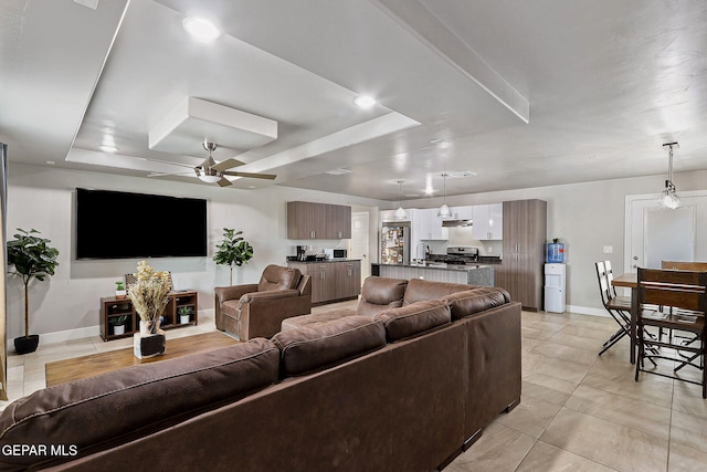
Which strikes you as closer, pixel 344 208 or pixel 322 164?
pixel 322 164

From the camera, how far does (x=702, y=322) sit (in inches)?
122

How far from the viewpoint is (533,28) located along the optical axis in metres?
1.73

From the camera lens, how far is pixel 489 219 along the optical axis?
6.84m

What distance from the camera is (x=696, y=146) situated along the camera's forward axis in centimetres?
372

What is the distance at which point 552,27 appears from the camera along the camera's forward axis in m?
1.71

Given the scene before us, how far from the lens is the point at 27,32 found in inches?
60.8

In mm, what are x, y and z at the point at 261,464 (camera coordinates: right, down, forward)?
(-306, 760, 1122)

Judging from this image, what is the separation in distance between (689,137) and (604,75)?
7.07ft

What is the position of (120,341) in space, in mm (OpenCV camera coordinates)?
(-3087, 1393, 4484)

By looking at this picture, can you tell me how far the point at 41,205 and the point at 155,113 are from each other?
2804 mm

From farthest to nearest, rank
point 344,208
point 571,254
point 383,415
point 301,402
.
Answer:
point 344,208, point 571,254, point 383,415, point 301,402

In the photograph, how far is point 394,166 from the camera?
15.8 ft

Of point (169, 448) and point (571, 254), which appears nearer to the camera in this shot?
point (169, 448)

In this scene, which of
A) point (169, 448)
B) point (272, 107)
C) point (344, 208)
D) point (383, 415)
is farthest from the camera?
point (344, 208)

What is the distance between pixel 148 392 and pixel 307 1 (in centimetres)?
146

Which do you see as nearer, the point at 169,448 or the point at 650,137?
the point at 169,448

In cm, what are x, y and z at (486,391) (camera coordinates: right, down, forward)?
(90, 105, 227)

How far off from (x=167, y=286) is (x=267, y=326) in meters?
1.68

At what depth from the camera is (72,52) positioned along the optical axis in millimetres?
1716

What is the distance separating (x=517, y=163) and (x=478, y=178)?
1134 mm

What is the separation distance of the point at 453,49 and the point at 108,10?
1594mm

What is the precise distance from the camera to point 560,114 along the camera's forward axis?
285cm
